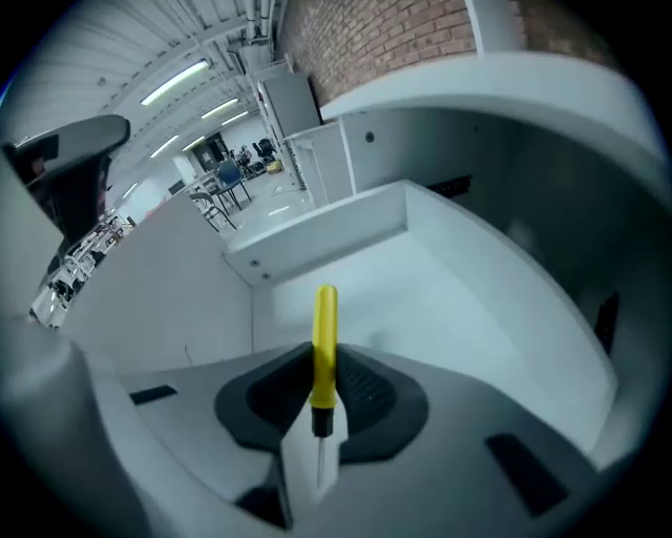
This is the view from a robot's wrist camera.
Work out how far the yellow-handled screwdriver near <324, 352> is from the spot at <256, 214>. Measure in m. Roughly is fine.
around 2.36 metres

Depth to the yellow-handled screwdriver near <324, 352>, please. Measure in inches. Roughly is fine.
around 4 inches

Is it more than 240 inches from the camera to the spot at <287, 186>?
nope

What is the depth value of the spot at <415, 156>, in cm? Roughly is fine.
around 21 centimetres

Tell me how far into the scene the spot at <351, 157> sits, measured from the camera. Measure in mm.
around 191 millimetres

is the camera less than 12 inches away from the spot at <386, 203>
yep

